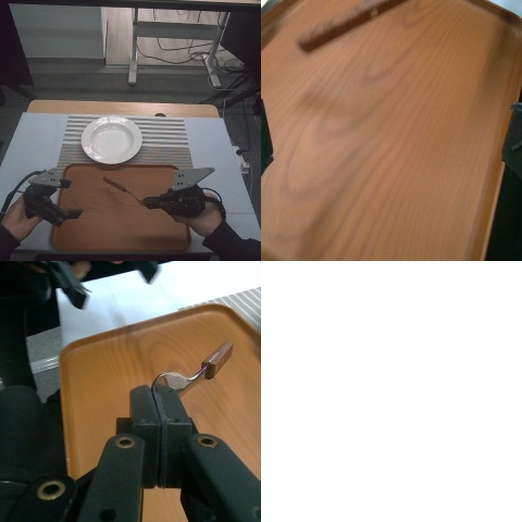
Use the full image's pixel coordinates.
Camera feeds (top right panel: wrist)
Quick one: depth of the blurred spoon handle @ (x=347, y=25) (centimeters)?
17.1 cm
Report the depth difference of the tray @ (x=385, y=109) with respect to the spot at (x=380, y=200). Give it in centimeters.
3.9 cm
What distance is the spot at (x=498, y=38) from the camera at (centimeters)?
31.4 cm
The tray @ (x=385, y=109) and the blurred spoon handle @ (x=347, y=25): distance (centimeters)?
8.0 cm
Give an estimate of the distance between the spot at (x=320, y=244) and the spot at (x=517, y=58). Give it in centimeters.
29.9 cm
